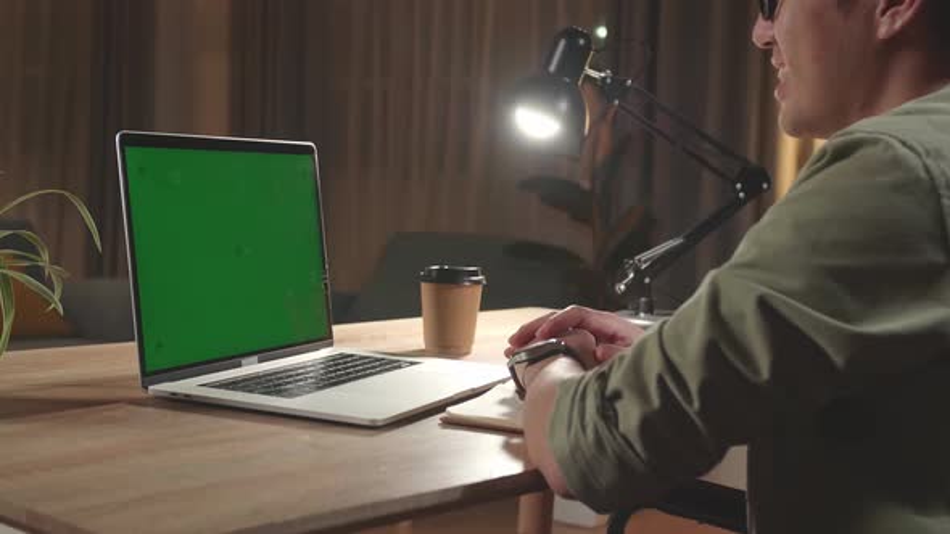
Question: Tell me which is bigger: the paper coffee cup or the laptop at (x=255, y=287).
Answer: I think the laptop.

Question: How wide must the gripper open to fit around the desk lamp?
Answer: Looks like 0.5 ft.

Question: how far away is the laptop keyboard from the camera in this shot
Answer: 5.4 ft, roughly.

